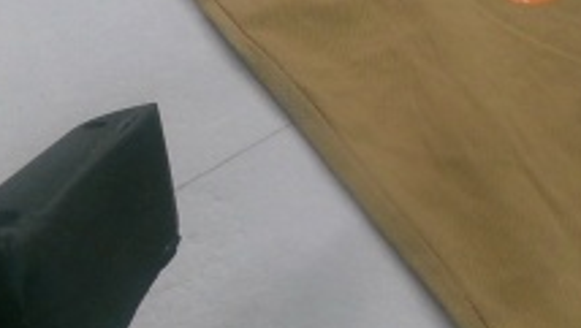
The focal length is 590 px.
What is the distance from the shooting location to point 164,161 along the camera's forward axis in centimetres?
9.9

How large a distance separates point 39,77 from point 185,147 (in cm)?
4.8

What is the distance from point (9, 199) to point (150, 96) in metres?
0.105

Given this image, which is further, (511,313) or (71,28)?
(71,28)

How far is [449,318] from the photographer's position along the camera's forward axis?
14.2 cm

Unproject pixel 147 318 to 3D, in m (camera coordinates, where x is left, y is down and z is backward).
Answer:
(0.033, 0.037, -0.143)

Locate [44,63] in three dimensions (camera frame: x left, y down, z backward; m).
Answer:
(0.070, -0.029, -0.181)

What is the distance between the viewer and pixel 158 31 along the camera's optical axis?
0.188m

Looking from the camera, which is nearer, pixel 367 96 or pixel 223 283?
pixel 223 283

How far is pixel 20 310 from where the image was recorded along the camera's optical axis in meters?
0.069

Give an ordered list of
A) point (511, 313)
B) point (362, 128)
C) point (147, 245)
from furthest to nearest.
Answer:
point (362, 128) > point (511, 313) > point (147, 245)

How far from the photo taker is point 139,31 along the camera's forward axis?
0.188 meters

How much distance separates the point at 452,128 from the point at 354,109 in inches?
1.15

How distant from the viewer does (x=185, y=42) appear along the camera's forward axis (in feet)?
0.611

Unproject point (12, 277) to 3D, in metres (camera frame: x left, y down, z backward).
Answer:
(0.030, 0.013, -0.068)

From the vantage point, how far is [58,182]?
0.251 feet

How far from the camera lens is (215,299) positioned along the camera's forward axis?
0.477 feet

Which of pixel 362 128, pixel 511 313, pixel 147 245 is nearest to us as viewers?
pixel 147 245

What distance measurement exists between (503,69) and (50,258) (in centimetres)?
15.1

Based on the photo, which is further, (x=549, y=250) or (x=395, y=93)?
(x=395, y=93)

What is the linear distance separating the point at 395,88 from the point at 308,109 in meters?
0.027

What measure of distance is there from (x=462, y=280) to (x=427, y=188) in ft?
0.091

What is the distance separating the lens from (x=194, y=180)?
6.38 inches
